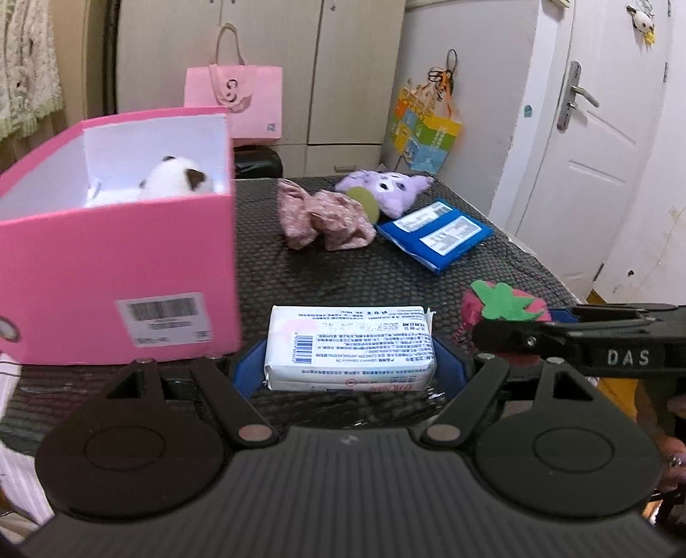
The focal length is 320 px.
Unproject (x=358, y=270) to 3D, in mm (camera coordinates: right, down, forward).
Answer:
(14, -8, 289)

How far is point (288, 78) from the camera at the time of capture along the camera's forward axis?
0.94 meters

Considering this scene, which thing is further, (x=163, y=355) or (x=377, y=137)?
(x=377, y=137)

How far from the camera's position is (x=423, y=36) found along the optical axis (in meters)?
0.92

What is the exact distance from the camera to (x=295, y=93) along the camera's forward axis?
39.12 inches

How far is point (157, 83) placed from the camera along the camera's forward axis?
0.76 m

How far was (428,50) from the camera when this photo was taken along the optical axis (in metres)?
0.91

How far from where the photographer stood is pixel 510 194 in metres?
0.80

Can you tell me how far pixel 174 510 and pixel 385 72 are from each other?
135.2 cm

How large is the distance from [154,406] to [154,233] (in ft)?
0.30

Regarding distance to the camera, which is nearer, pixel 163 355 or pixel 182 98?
pixel 163 355

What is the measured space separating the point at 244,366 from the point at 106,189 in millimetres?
381

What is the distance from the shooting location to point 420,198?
0.43 m

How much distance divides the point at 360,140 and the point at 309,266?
109.7 centimetres

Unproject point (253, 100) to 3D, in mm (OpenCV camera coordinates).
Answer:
(-275, -541, 847)

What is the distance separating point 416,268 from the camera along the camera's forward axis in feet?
1.00

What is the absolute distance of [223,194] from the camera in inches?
5.14

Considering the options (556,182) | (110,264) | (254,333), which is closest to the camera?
(110,264)

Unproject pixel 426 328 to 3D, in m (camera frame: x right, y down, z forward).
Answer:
(0.041, 0.024, 0.152)

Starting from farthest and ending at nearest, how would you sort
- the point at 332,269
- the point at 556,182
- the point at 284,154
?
the point at 284,154, the point at 556,182, the point at 332,269

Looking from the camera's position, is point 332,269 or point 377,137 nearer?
point 332,269

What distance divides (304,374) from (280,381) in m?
0.01

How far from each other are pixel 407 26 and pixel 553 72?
2.287ft
